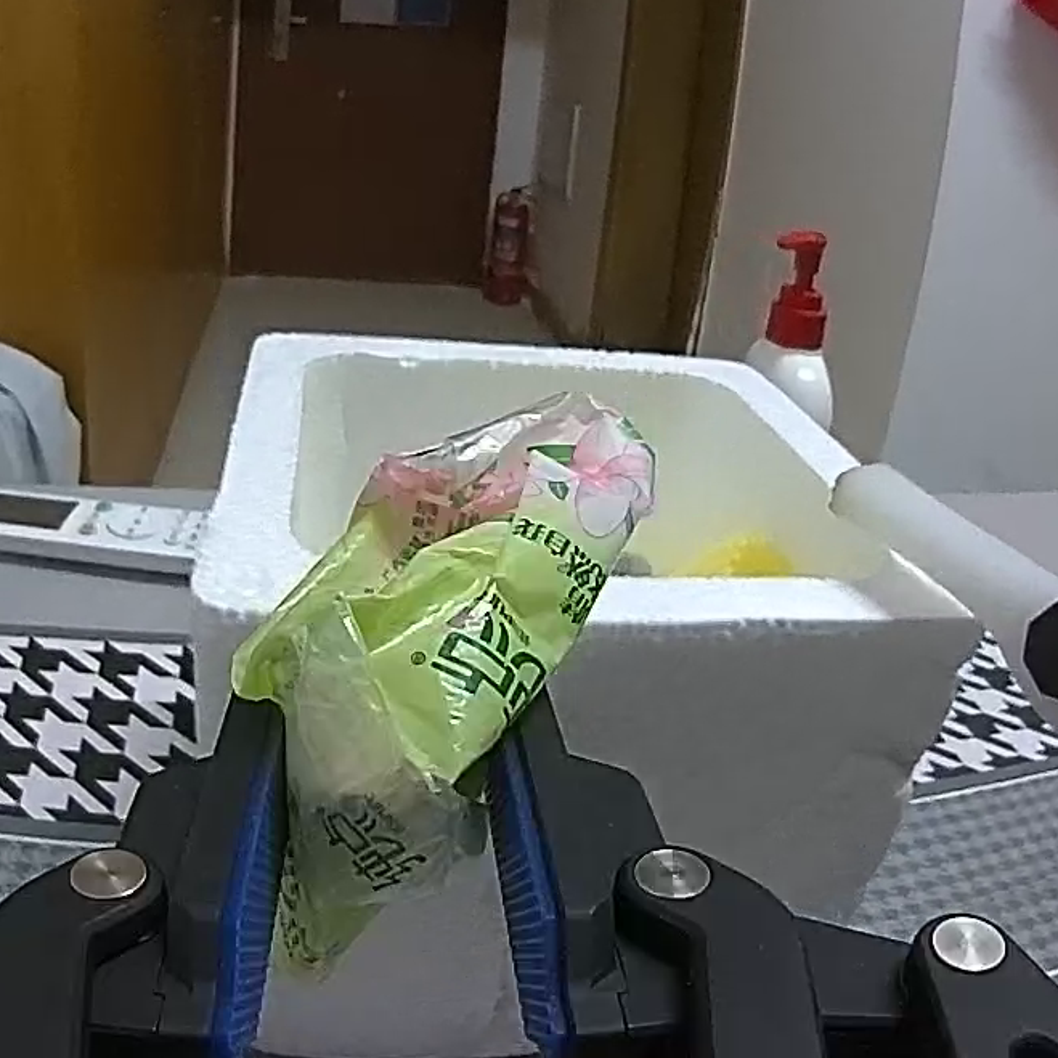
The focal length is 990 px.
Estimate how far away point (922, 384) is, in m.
1.431
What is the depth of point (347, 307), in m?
3.674
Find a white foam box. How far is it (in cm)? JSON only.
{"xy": [774, 715], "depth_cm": 19.6}
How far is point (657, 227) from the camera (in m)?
2.853
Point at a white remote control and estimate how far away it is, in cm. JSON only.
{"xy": [7, 519], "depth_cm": 49.8}
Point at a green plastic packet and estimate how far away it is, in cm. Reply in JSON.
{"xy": [408, 649], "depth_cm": 10.1}
